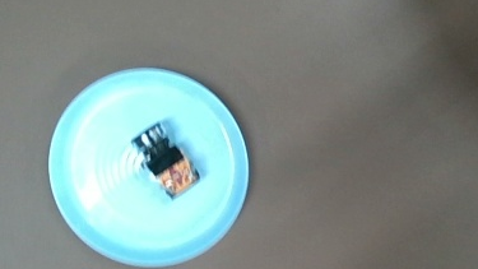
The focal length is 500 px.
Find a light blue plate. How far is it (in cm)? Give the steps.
Position in the image: (111, 202)
Edge pixels: (49, 167), (247, 167)
Size in the image = 247 - 49 = 198 px
Actual size ~ 18.5 cm
Distance = focal length * actual size / size in the image = 500 * 18.5 / 198 = 46.7 cm
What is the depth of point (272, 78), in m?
0.488
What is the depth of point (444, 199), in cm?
52.7
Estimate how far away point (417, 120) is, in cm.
51.2
